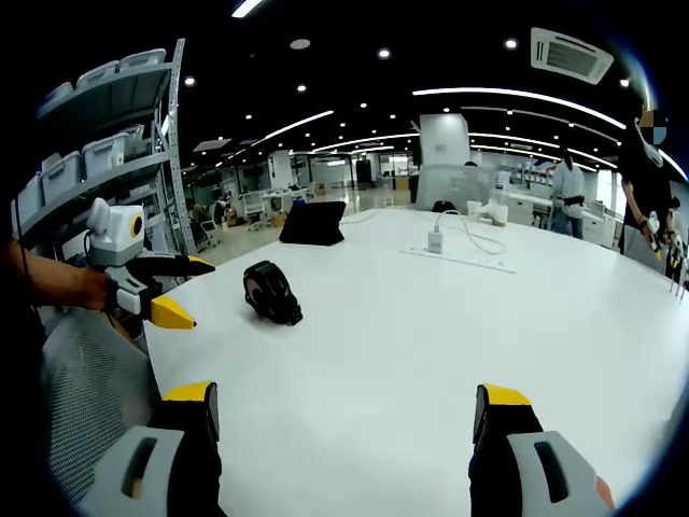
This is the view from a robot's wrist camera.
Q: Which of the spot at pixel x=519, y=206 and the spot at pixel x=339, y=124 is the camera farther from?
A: The spot at pixel x=339, y=124
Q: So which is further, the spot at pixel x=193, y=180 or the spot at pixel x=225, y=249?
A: The spot at pixel x=193, y=180
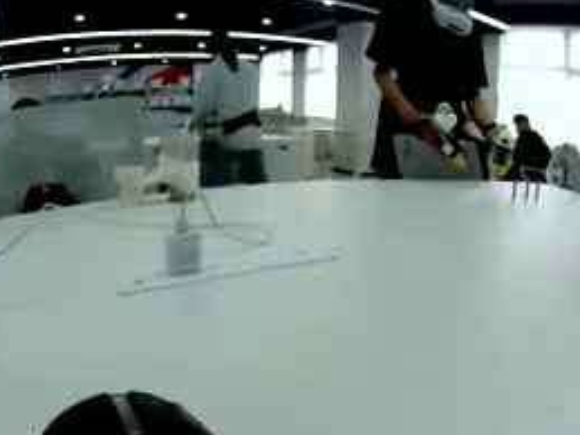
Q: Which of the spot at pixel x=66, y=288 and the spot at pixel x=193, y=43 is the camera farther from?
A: The spot at pixel x=193, y=43
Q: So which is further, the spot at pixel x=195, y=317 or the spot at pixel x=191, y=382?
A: The spot at pixel x=195, y=317
